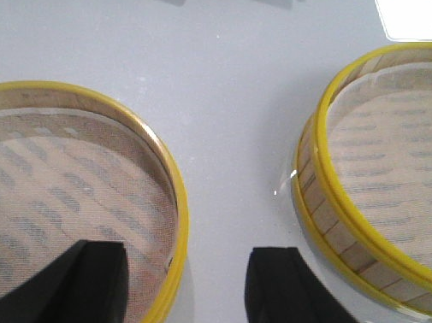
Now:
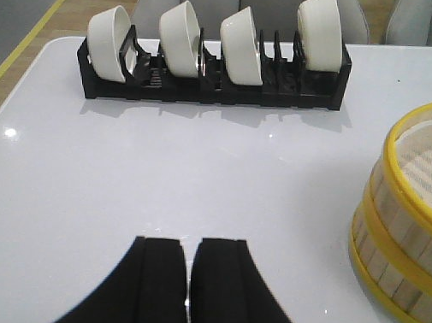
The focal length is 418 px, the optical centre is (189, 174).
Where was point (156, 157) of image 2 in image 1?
[40, 59]
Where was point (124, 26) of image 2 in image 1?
out of view
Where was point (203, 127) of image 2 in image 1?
[106, 7]
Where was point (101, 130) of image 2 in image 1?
out of view
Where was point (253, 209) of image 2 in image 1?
[174, 134]
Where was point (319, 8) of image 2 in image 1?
out of view
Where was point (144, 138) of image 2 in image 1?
[21, 26]
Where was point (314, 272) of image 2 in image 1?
[248, 218]
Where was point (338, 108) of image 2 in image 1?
out of view
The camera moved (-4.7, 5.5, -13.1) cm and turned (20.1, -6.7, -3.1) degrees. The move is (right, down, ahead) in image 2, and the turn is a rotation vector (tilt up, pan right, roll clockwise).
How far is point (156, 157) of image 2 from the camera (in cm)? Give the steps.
Same point in image 1: (40, 59)
Lens distortion: small
Without the rotation = (40, 59) rotated by (-20.1, 6.7, 3.1) degrees = (100, 204)
Disparity in x = 100 - 156 = -56 px
Pixels from centre = 100 - 189 = -89 px
Depth = (focal length * move right - pixels from centre * move ahead) / disparity = (418 * (-4.7) - (-89) * (-13.1)) / (-56) = (-1964.6 - 1165.9) / (-56) = -3130.5 / (-56) = 55.9 cm
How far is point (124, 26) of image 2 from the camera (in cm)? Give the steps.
Same point in image 1: out of view, so can't triangulate
Depth by eye: about 66.9 cm
